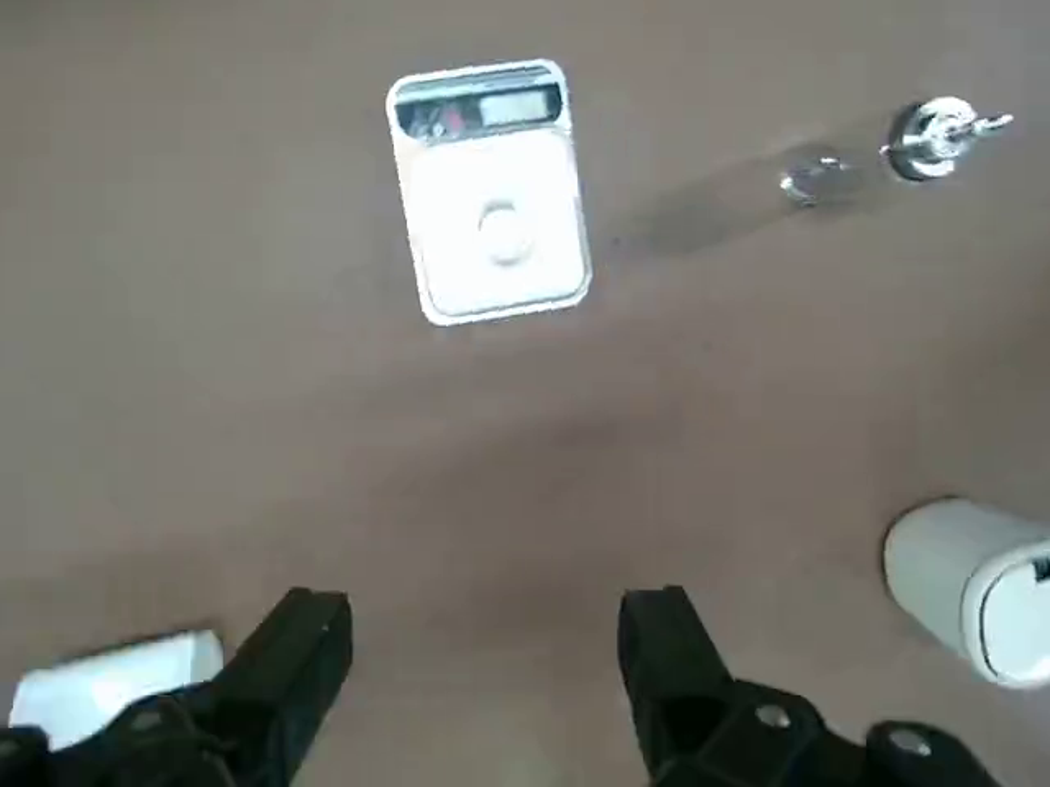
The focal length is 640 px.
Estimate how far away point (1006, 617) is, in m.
0.531
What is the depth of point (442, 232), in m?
0.538
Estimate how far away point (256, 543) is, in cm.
60.2
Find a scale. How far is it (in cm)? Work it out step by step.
Position in the image: (479, 131)
Opposite edges: (473, 68), (505, 315)
Size in the image = sqrt((505 - 473)^2 + (315 - 68)^2) = 249 px
True size ≈ 20.6 cm
Depth = focal length * true size / size in the image = 640 * 20.6 / 249 = 52.9 cm
